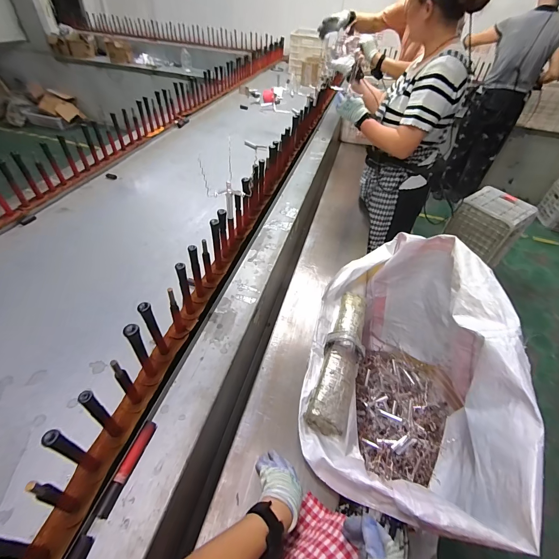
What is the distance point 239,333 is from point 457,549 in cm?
121.6

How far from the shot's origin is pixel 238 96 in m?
1.91

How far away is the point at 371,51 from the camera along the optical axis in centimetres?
145.2

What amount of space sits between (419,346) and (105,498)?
109.4cm

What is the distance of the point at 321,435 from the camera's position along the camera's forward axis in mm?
676

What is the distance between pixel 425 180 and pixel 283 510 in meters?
1.27

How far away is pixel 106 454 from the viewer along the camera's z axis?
17.85 inches

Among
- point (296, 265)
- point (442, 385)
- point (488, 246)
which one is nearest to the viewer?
point (296, 265)

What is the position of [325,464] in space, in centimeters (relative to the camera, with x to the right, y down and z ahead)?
(9.3, 36.9, 58.7)

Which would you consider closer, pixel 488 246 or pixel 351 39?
pixel 351 39

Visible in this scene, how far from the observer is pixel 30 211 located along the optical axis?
87.9 cm

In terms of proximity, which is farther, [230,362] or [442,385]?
[442,385]

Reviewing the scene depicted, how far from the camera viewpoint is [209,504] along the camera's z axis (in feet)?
1.92

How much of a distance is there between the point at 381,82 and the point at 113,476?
1843 millimetres

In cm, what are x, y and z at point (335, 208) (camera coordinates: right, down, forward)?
(26.5, -33.6, 138.3)

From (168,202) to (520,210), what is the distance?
2.07m

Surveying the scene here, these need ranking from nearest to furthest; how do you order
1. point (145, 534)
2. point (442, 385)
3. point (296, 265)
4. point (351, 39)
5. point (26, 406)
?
point (145, 534) → point (26, 406) → point (296, 265) → point (442, 385) → point (351, 39)

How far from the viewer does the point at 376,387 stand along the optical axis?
1.13 m

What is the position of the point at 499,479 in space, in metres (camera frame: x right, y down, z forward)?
(0.426, 0.389, 0.570)

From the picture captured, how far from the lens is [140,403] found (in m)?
0.51

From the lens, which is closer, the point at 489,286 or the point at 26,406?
the point at 26,406

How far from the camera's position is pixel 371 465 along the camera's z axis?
37.56 inches

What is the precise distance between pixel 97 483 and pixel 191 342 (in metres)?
0.27
